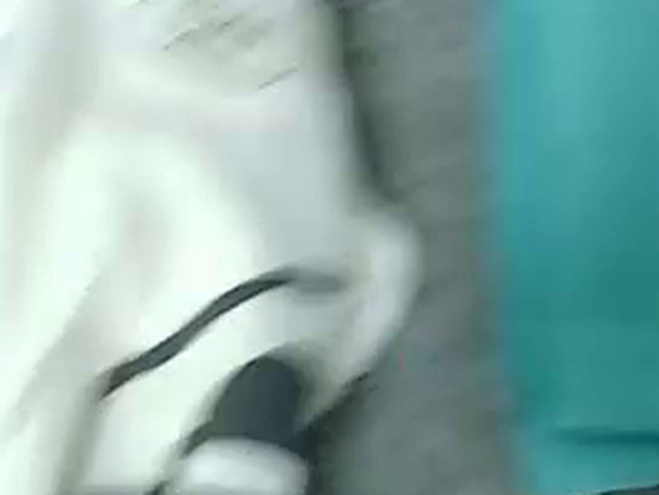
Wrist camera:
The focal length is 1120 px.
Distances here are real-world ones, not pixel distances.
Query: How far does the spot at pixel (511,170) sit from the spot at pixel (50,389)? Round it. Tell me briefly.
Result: Straight line: 12 cm.
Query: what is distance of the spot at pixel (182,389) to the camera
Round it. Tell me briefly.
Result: About 21 cm from the camera.
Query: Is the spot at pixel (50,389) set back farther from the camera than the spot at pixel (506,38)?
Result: No.
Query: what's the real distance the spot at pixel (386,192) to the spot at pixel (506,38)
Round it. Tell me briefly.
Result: Approximately 4 cm.
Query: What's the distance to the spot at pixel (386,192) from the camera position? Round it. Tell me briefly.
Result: The depth is 27 cm.
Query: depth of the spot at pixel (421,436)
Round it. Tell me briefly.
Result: 26 cm from the camera.
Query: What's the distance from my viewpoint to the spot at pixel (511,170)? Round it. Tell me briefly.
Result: Estimated at 26 cm.
